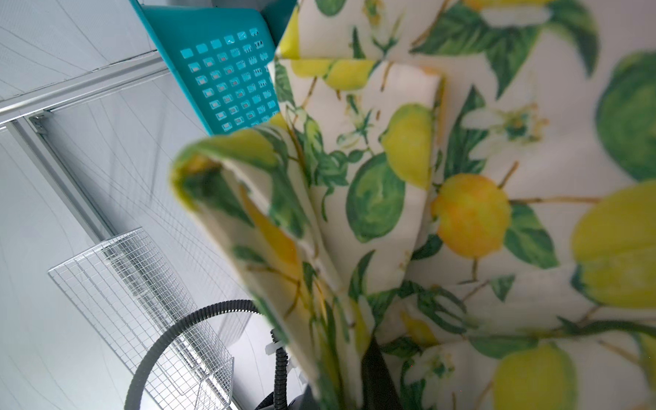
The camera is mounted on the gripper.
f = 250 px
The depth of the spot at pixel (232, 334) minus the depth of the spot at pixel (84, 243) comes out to 10cm.
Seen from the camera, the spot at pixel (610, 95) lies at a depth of 5cm.
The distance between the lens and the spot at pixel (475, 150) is 6cm.
